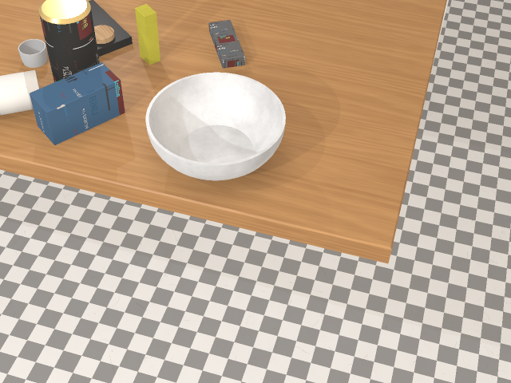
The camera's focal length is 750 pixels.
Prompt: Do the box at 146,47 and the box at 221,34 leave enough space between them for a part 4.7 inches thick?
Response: No.

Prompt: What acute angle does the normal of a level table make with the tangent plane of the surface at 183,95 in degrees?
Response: 19

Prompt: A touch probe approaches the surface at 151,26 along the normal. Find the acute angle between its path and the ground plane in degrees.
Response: 0

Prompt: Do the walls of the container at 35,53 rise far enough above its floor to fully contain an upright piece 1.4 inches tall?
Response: No.

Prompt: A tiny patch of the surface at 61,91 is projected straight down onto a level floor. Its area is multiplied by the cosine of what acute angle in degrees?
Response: 0

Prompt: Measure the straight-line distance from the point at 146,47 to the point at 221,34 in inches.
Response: 4.6

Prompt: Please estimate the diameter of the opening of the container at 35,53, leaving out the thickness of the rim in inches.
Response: 1.4

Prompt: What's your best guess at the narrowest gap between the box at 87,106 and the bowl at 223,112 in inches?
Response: 2.4

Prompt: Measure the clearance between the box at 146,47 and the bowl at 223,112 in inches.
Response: 4.8

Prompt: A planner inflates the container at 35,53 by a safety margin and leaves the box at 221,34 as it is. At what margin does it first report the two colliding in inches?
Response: 9.5

